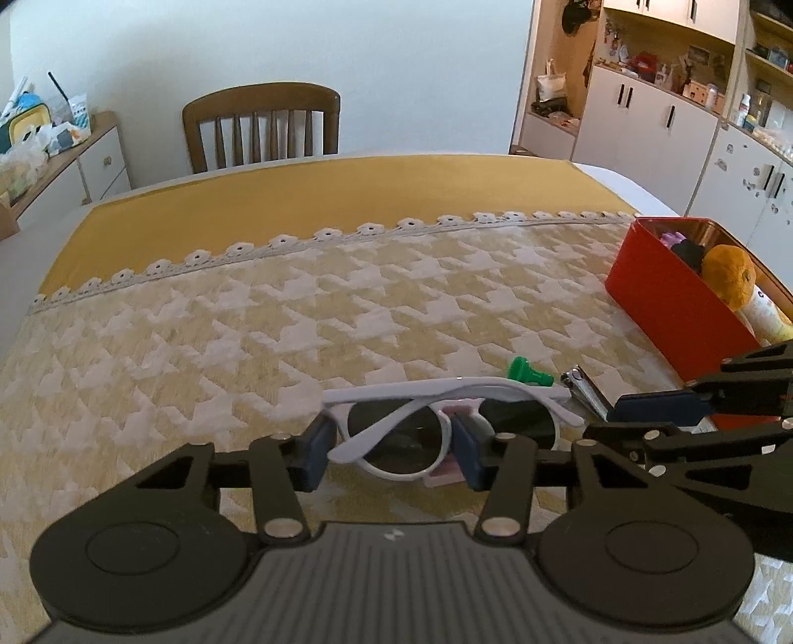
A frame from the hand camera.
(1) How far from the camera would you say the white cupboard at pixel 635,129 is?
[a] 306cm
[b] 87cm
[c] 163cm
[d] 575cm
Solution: c
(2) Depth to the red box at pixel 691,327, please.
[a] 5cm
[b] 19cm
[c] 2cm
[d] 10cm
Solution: b
